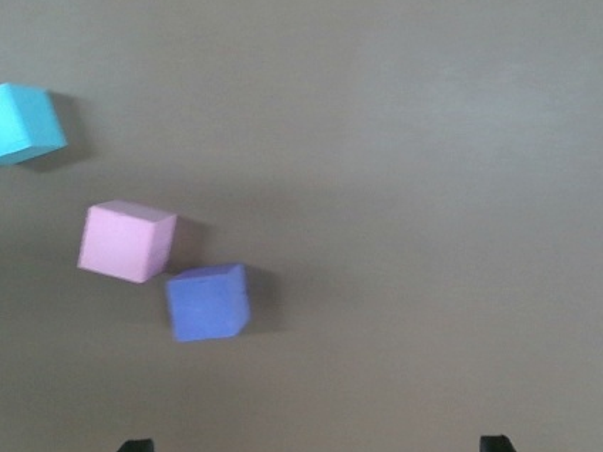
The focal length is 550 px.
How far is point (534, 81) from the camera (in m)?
0.523
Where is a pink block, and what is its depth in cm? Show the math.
Position in the image: (127, 240)
Edges: (84, 230), (168, 251)
Size in pixels = √((168 - 84)² + (251 - 230)²) = 87 px
Real size ≈ 7.9 cm
Depth = focal length × real size / size in pixels = 550 × 7.9 / 87 = 49.9 cm
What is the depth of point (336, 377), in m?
0.585
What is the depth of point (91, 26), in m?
0.530
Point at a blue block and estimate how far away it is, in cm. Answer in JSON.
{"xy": [6, 124], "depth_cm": 49.0}
